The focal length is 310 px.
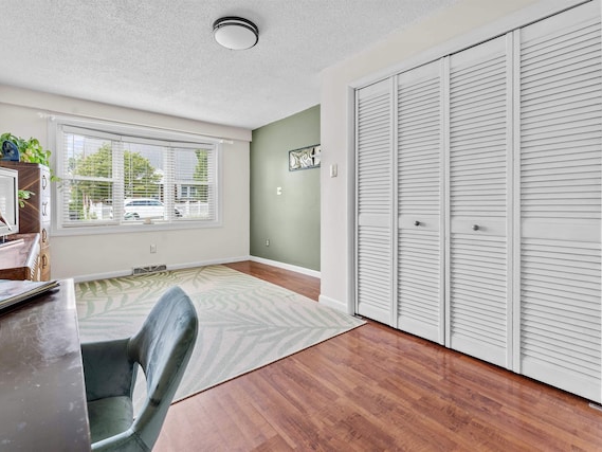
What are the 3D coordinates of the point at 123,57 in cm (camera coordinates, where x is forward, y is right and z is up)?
(270, -161, 152)

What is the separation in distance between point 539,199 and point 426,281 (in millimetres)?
891

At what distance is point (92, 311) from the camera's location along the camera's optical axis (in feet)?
9.43

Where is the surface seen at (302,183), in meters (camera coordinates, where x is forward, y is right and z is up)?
(4.66, 0.01, 0.64)

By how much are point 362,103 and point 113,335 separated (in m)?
2.88

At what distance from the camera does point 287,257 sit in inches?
194

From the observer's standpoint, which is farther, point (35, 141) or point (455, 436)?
point (35, 141)

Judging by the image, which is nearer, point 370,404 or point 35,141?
point 370,404

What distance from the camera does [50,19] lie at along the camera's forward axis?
7.02 ft

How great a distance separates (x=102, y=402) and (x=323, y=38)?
2726 mm

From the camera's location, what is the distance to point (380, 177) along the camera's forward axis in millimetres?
2687

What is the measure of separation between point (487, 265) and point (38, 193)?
366 centimetres

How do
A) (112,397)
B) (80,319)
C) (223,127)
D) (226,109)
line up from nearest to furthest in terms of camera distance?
(112,397)
(80,319)
(226,109)
(223,127)

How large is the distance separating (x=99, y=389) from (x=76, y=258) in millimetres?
3707

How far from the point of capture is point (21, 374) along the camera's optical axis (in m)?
0.56

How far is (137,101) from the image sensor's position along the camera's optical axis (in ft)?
12.6

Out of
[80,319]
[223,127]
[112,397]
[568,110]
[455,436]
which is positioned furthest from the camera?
[223,127]

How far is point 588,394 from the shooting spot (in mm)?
1714

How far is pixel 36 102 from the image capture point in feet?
11.3

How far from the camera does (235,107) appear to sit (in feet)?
13.8

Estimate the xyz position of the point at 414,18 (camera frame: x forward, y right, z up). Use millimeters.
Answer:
(2280, 818, 1509)

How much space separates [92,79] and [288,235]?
316 centimetres

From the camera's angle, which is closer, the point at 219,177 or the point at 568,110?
the point at 568,110
